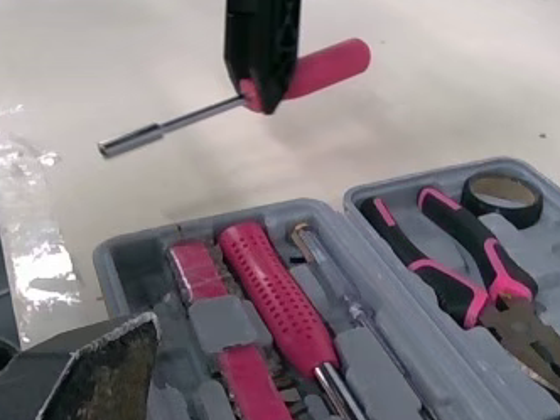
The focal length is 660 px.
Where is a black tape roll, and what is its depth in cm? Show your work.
Location: (488, 193)
Endpoints: (463, 185), (542, 210)
Apparent size = √((542 − 463)² + (210 − 185)²) = 83 px
Real size ≈ 4.4 cm
Depth = focal length × real size / apparent size = 660 × 4.4 / 83 = 35.0 cm
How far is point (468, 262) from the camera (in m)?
0.323
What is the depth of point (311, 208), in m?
0.333
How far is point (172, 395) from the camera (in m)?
0.244
